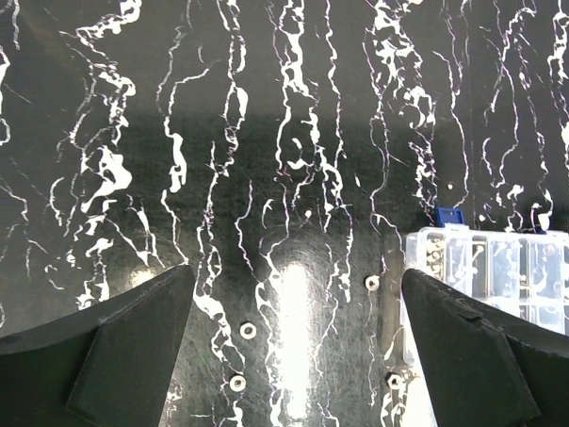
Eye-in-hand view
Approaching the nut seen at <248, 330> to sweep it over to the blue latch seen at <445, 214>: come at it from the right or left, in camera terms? Left.
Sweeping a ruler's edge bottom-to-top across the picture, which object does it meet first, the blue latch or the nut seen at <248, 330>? The nut.
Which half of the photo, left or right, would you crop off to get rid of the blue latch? Right.
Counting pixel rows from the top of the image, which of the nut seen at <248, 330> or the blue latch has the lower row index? The blue latch.
